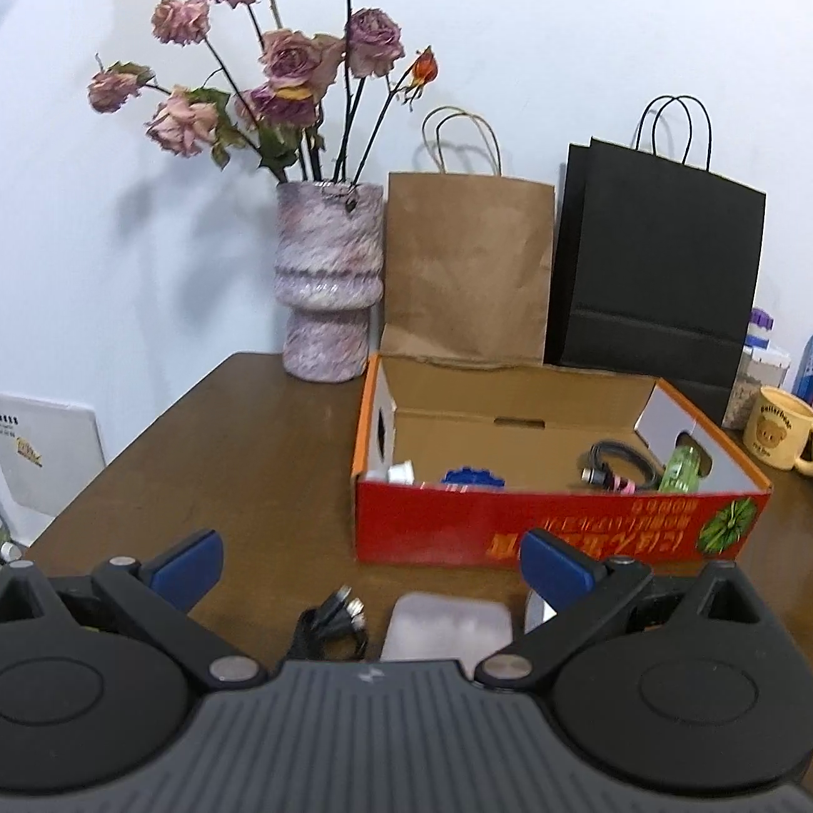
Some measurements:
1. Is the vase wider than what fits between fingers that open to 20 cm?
no
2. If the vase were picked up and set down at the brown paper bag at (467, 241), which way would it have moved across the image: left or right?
right
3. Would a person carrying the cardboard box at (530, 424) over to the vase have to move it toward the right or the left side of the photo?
left
